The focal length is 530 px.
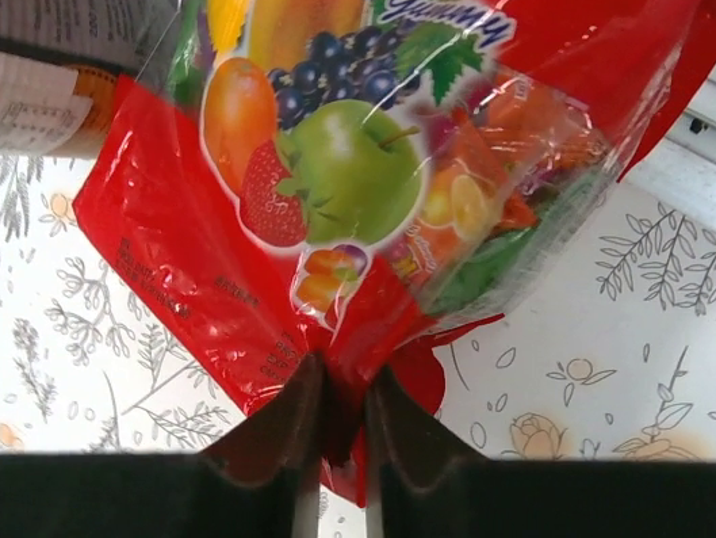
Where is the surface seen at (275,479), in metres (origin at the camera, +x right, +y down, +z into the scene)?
(-0.010, 0.025, 0.062)

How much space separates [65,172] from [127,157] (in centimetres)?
10.9

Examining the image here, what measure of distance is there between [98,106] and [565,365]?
0.166 metres

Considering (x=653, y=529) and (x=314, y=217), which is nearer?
(x=653, y=529)

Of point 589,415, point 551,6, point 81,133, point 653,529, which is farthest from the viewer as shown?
point 589,415

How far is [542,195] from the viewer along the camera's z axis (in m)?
0.113

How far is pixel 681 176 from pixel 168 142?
14.9 cm

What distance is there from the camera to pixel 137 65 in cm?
16.2

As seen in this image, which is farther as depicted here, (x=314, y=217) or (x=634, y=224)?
(x=634, y=224)

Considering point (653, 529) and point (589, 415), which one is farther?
point (589, 415)

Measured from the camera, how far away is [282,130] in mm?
130

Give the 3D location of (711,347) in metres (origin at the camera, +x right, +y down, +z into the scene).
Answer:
(0.108, 0.024, 0.161)

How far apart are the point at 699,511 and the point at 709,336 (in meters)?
0.156

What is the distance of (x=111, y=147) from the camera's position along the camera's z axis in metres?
0.155

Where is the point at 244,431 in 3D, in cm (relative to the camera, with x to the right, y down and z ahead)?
(-1.9, 2.7, 8.8)

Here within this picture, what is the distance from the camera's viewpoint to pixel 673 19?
0.347 ft

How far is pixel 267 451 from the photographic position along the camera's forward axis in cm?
7.8

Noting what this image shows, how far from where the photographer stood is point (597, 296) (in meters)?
0.170

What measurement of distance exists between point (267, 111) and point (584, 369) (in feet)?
0.418

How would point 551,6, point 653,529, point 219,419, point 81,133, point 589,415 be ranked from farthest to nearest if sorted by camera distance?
point 219,419
point 589,415
point 81,133
point 551,6
point 653,529

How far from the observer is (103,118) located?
0.515 feet

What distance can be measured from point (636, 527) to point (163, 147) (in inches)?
5.83

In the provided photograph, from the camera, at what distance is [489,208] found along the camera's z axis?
0.114 m
